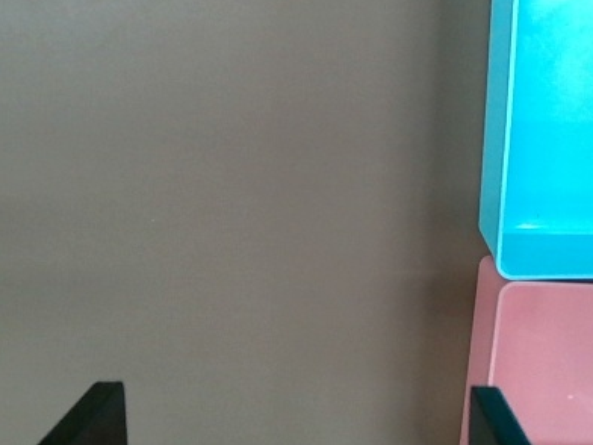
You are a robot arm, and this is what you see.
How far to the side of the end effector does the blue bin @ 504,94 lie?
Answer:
right: 0.15m
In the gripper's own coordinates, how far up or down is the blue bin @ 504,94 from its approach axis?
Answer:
up: 0.10m
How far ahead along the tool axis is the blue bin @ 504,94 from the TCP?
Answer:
0.32m
